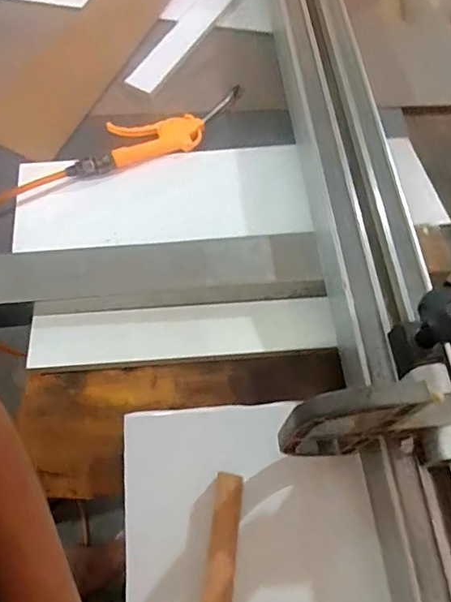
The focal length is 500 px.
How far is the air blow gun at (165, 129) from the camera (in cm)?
70.8
